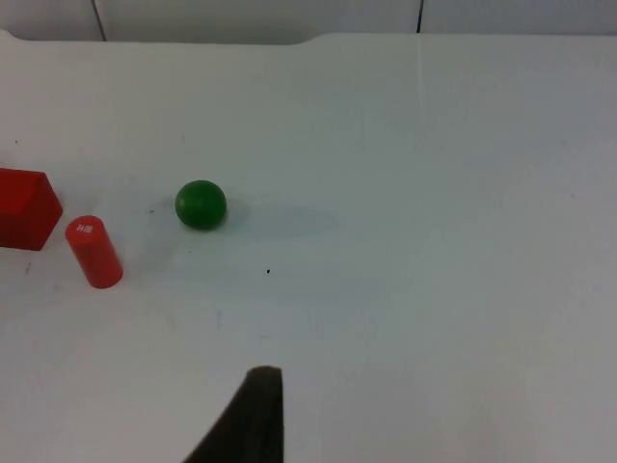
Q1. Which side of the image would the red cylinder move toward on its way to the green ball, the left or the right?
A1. Right.

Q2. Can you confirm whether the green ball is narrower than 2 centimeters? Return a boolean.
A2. False

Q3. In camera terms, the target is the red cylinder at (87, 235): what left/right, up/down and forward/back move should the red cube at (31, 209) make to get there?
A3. 6.2 centimeters right, then 2.2 centimeters down, then 4.5 centimeters back.

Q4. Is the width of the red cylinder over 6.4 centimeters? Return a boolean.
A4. False

